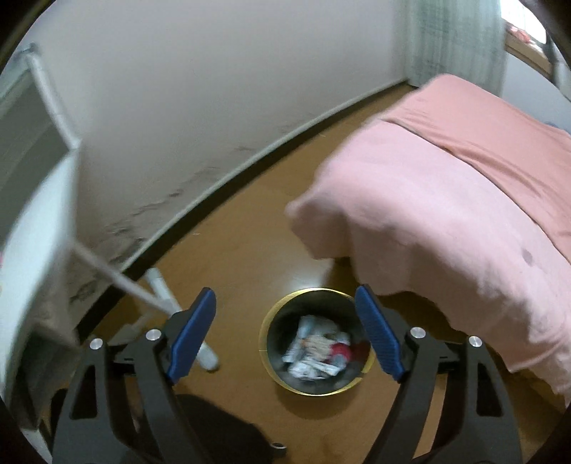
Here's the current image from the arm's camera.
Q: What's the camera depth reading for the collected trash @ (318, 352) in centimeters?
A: It's about 53.7 cm away.
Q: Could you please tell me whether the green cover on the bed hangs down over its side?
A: It does, but the cover is pink.
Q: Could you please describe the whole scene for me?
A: A gripper with two dark fingers is held above a brown floor, with a round, dark bin holding some crumpled items between the fingertips. A bed with a pink cover is on the right, and a pale wall runs along the back. A blurry white object with a pale leg stands on the left.
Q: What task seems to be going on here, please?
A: Probably putting trash in a bin.
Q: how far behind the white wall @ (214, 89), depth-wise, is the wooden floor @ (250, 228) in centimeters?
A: by 26.5 cm
